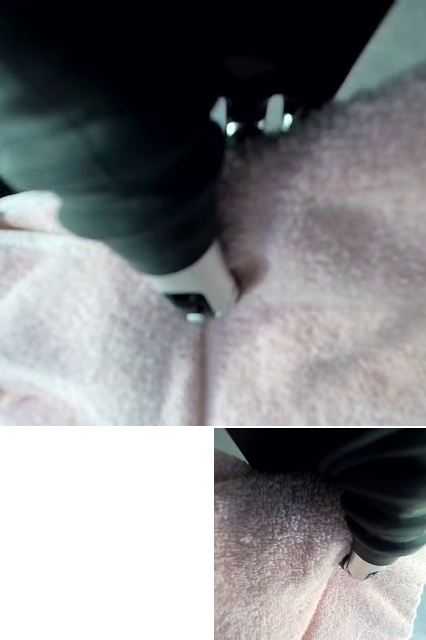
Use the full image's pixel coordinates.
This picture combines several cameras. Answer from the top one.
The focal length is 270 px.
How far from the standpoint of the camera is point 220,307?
11.7cm

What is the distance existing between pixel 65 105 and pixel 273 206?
0.09m

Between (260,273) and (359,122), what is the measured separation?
81mm

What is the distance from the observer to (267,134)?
12.2cm

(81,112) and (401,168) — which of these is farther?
(401,168)

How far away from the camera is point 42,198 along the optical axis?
14.4 cm

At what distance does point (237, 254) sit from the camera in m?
0.12

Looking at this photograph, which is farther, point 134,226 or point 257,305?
point 257,305

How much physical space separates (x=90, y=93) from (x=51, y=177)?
27 mm

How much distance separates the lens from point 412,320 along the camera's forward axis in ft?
0.42

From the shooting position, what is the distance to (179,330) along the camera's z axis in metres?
0.13

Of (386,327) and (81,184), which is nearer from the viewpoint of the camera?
(81,184)

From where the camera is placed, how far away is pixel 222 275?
11.0cm

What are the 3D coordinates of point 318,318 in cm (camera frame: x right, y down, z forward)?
(5.1, 5.1, 12.7)

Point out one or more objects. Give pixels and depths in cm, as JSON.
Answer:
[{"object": "towel", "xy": [367, 267], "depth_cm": 12.0}]

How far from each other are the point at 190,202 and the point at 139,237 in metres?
0.02

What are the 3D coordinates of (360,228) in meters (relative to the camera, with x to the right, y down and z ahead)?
(0.068, 0.007, 0.121)

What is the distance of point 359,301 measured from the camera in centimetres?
12.4
